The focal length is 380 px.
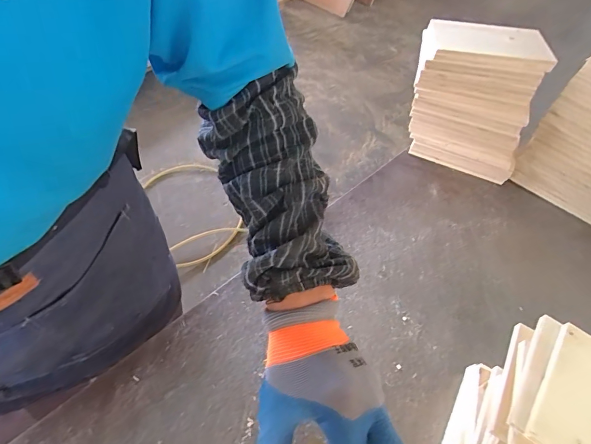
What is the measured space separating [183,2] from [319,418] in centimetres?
31.0

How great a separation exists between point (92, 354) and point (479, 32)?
808 millimetres

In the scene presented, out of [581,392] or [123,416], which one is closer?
[581,392]

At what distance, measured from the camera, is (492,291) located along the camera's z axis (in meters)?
0.557

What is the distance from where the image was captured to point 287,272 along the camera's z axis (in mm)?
324

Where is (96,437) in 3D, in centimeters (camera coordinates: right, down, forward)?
(-21.5, 23.3, 40.8)

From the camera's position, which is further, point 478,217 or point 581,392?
point 478,217

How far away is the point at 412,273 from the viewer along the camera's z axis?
1.875 ft

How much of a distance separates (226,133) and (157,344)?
0.951ft

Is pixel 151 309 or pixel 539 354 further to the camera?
pixel 151 309

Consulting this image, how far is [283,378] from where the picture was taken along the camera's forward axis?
304 mm

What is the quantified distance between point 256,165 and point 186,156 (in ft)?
5.446

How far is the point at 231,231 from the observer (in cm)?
155.9

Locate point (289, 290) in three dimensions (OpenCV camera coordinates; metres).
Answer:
(-0.005, 0.060, 0.332)

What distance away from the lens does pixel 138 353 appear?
1.546 ft

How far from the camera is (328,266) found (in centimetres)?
33.4

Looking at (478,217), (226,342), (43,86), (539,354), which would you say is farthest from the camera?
(478,217)

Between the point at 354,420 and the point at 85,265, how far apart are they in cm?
32.8

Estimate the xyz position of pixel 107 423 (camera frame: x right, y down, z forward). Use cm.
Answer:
(-20.9, 22.3, 41.8)

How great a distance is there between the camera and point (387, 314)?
1.709 feet

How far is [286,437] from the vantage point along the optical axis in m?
0.291

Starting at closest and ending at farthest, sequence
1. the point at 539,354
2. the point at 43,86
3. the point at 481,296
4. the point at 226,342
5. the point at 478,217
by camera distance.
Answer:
1. the point at 43,86
2. the point at 539,354
3. the point at 226,342
4. the point at 481,296
5. the point at 478,217

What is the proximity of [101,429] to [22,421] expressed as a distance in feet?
1.149
